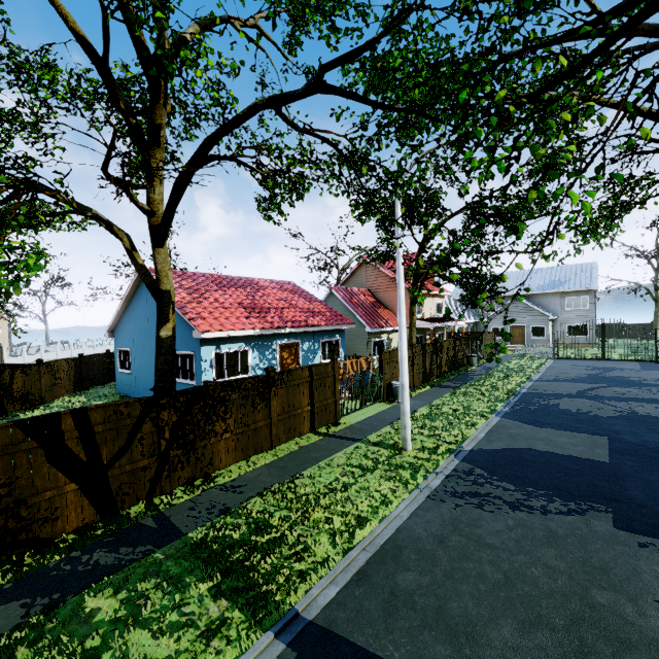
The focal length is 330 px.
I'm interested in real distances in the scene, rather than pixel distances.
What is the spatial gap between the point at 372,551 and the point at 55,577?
17.6 ft

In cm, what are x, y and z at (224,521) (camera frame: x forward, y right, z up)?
(682, -216, -397)

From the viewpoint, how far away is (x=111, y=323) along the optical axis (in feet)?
63.5

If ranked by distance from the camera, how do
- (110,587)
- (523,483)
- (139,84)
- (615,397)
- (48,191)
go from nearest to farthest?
1. (110,587)
2. (48,191)
3. (523,483)
4. (139,84)
5. (615,397)

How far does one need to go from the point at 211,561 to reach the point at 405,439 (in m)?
6.24

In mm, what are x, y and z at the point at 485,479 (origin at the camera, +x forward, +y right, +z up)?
(8367, 3961, -3804)

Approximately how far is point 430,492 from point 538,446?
475cm

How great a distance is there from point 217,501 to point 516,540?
244 inches

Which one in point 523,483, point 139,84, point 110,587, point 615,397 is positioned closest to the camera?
point 110,587

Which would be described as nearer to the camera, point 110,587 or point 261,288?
point 110,587

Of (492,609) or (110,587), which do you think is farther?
(110,587)

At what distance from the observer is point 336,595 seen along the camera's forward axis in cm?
504

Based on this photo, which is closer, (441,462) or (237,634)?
(237,634)

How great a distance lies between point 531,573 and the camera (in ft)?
17.3

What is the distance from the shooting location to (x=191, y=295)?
51.5ft

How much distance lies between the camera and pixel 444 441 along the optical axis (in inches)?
433

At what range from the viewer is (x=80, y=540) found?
20.9 feet

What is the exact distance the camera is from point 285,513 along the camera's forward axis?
7.09m

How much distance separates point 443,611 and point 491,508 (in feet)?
10.1

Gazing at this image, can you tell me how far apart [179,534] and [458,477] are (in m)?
6.63

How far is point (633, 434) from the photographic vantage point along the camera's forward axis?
1098 cm

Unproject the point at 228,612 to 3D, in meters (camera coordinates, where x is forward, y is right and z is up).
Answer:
(4.77, -1.47, -4.09)

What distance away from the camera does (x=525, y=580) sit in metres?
5.14
